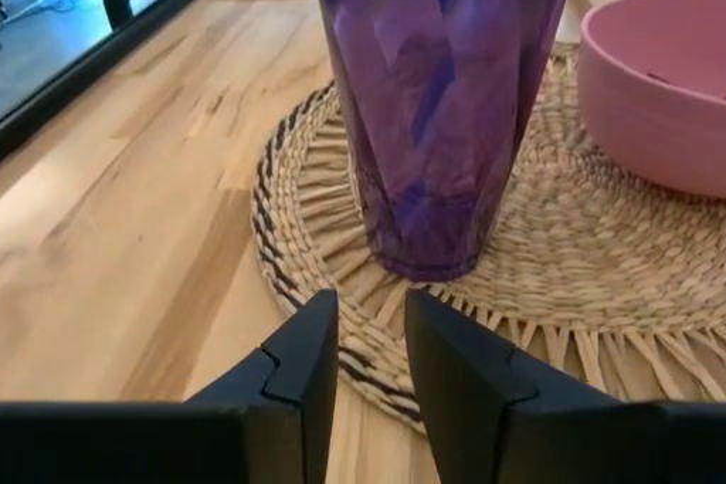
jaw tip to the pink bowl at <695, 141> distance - 19.5 centimeters
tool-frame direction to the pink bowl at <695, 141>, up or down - up
